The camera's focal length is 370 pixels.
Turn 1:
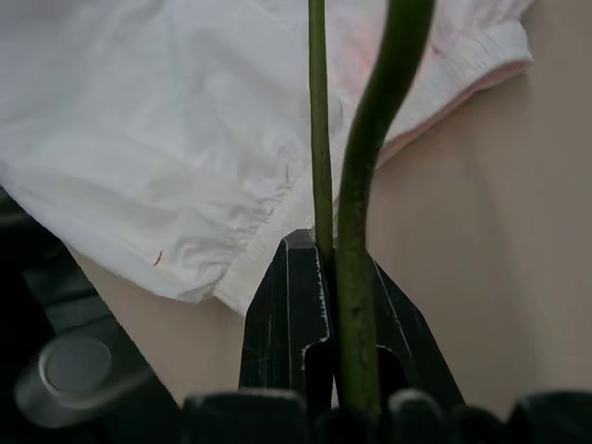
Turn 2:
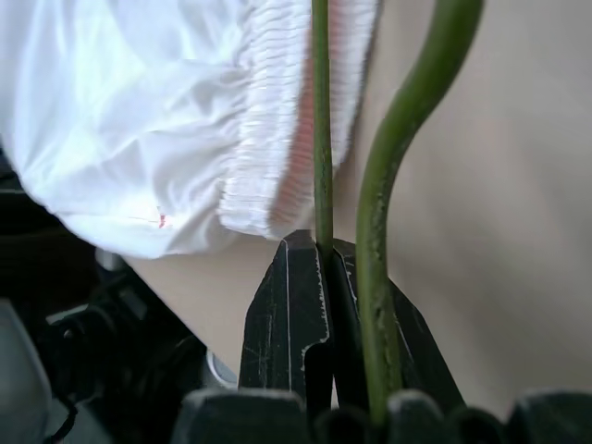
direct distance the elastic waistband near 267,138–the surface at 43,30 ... 22 cm
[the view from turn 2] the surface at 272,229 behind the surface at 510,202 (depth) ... 3 cm
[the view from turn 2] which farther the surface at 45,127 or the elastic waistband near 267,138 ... the surface at 45,127
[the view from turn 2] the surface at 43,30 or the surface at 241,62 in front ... the surface at 241,62
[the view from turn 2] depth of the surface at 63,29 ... 23 cm
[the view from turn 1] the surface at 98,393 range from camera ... 35 cm
